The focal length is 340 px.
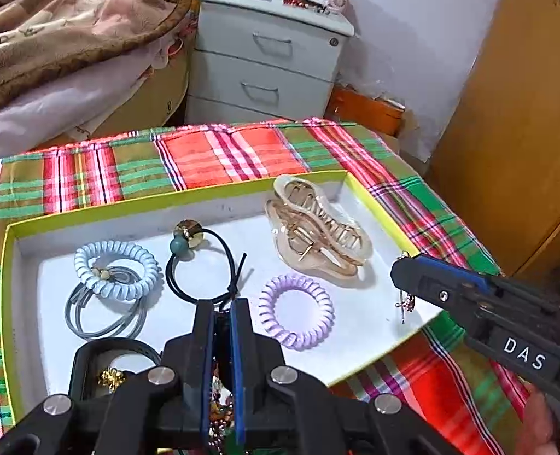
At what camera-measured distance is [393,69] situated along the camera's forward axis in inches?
46.44

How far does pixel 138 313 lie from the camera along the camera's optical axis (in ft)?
0.599

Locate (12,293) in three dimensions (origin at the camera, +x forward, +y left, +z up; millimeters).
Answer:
(144, 150, -40)

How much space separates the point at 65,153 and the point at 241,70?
65.7 centimetres

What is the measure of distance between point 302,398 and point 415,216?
1.005 feet

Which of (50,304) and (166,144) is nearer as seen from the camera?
(50,304)

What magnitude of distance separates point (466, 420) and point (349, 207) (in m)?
0.210

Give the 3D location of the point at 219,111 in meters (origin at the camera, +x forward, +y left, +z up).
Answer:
(0.892, 0.164, 0.324)

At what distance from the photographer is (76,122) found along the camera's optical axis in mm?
448

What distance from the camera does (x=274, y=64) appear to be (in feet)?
2.611

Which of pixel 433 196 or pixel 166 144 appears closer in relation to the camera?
pixel 166 144

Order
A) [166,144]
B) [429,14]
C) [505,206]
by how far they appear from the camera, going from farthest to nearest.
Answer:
[429,14] > [505,206] > [166,144]

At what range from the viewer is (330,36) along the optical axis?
0.739m

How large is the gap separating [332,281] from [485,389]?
16.7 centimetres

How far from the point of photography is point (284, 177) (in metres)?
0.256

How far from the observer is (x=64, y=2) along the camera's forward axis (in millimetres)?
633

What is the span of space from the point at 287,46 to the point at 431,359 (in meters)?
0.774

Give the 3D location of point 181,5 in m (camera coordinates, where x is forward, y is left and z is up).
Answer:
(0.678, 0.220, 0.553)

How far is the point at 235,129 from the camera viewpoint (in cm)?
35.0

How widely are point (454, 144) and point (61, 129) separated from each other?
4.405 feet

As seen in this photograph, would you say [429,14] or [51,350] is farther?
[429,14]

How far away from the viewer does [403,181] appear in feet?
1.242

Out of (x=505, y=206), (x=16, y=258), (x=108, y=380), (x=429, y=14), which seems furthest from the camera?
(x=429, y=14)
